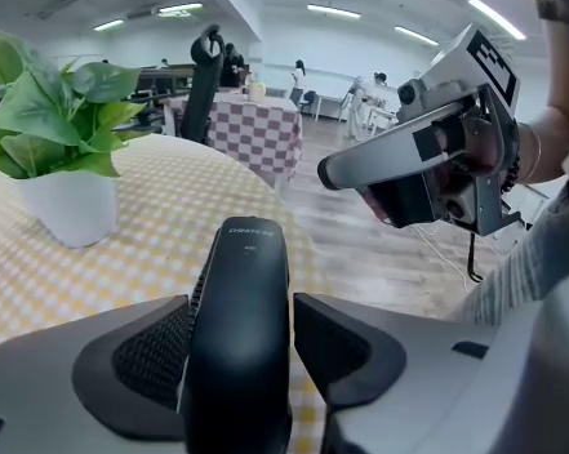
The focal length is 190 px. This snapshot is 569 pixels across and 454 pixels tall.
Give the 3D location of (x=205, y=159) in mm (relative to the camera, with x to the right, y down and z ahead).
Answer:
(-155, -135, 352)

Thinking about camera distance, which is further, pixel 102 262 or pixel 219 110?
pixel 219 110

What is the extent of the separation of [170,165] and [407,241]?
1.79 m

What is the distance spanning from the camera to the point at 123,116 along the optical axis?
0.12m

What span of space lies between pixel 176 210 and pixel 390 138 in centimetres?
23.5

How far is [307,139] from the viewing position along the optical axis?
331.2cm

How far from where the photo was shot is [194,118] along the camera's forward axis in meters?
0.73

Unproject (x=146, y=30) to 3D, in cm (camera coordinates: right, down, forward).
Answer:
(-348.3, -531.4, 279.3)

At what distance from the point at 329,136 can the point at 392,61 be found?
356.3 cm

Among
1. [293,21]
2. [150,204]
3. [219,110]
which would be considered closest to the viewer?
[150,204]

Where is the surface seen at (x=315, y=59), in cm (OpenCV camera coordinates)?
(109.1, -459.4, 437.3)

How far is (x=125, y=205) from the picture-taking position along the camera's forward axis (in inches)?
8.07

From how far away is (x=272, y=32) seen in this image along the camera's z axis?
12.566 ft

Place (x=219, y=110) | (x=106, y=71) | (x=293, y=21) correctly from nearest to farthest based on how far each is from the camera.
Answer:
(x=106, y=71)
(x=219, y=110)
(x=293, y=21)

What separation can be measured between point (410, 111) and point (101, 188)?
12.22 inches

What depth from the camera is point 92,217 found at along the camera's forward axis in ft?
0.43

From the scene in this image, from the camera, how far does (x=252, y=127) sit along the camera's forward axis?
1.20 meters

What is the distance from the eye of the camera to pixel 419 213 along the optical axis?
0.17 m

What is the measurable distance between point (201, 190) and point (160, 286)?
164 millimetres

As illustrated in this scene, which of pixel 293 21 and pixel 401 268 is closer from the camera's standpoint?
pixel 401 268

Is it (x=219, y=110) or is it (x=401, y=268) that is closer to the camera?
(x=219, y=110)

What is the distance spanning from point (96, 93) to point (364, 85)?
447.2 centimetres

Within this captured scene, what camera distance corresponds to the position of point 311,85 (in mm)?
4870
